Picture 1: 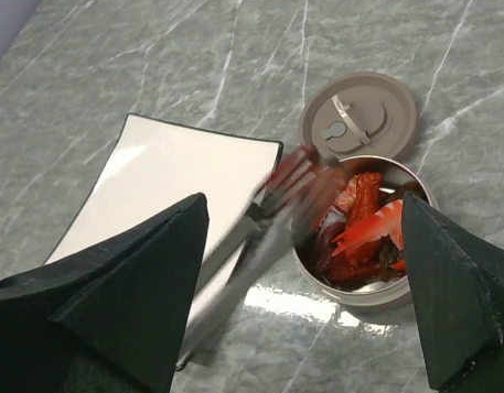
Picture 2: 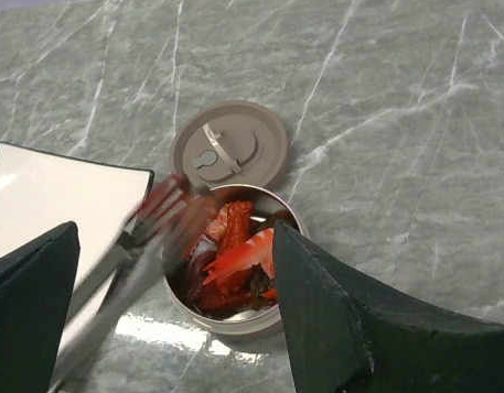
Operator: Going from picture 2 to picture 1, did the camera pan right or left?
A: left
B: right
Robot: A
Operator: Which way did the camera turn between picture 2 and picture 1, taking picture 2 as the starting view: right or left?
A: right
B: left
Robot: B
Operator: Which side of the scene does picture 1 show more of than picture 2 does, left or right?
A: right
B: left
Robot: B
